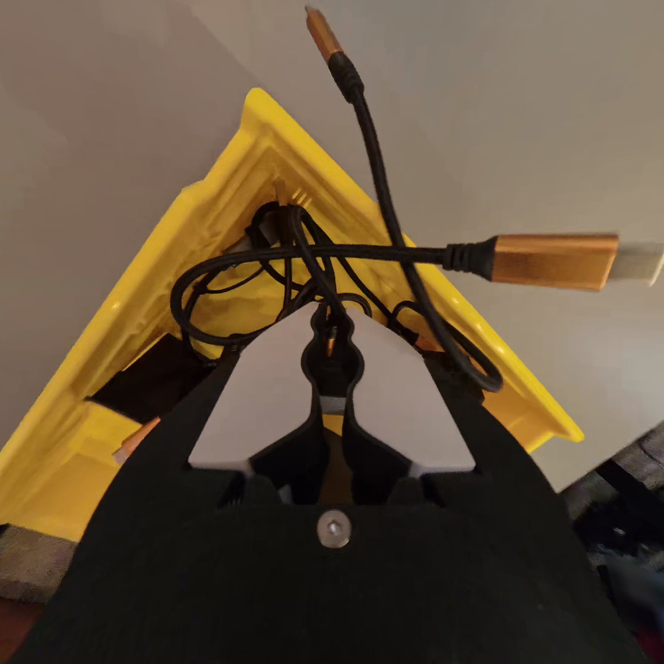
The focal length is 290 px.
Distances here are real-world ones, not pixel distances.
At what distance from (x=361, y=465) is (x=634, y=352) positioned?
34.3cm

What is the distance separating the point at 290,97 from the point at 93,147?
11.1 cm

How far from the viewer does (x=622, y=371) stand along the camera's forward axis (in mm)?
280

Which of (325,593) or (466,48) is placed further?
(466,48)

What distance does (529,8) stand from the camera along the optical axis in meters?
0.156

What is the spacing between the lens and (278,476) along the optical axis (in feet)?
0.223

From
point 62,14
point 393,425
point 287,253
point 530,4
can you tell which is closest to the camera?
point 393,425

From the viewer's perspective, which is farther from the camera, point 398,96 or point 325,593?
point 398,96

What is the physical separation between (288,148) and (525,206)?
188 mm

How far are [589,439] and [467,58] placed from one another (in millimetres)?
377

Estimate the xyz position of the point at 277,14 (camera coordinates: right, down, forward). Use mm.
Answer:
(-27, -160, 145)

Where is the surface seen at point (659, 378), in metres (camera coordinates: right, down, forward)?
(0.333, 0.048, 0.291)

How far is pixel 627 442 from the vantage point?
1.078 feet

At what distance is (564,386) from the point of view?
0.278 meters

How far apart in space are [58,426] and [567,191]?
33.6cm

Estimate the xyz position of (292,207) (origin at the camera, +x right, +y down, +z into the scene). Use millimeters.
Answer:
(-18, -56, 129)

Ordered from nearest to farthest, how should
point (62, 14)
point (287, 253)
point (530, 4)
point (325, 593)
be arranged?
point (325, 593)
point (287, 253)
point (62, 14)
point (530, 4)

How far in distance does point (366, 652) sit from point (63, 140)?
0.237 meters

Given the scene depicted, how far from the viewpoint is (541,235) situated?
2.82 inches

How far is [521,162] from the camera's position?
0.188 m

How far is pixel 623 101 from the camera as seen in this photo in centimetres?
18.1

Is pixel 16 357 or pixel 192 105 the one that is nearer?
pixel 192 105

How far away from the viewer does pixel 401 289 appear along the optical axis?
17.9cm
